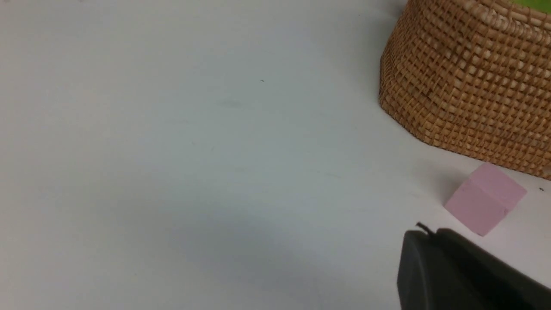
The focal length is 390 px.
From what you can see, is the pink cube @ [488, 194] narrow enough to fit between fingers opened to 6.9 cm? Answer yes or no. Yes.
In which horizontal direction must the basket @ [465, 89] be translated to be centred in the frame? Left.
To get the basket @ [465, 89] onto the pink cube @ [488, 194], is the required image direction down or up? Down.
